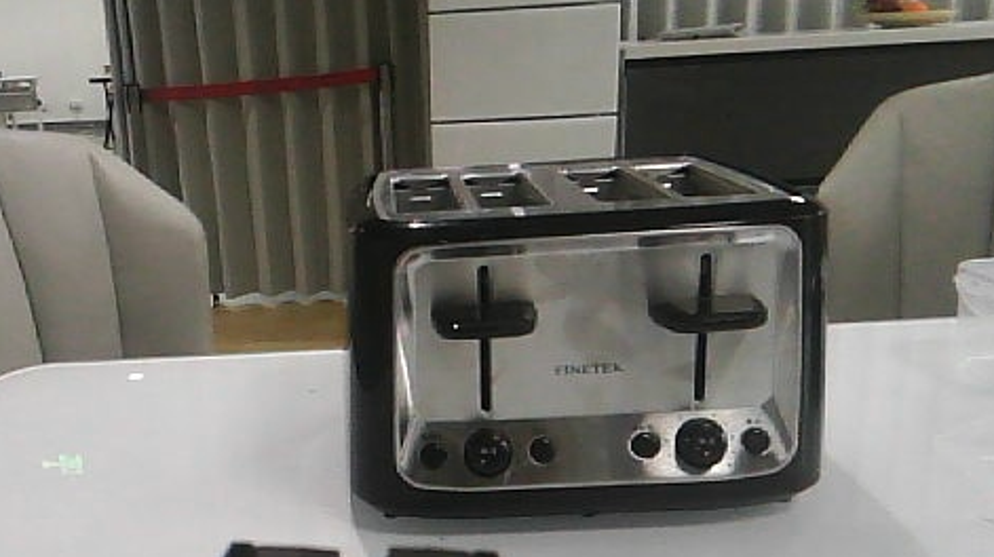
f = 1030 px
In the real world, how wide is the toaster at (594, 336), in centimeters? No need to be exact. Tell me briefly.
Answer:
For the toaster at (594, 336), the width is 25 cm.
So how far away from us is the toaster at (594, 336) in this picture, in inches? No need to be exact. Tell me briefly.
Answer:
The range from the camera to the toaster at (594, 336) is 22 in.
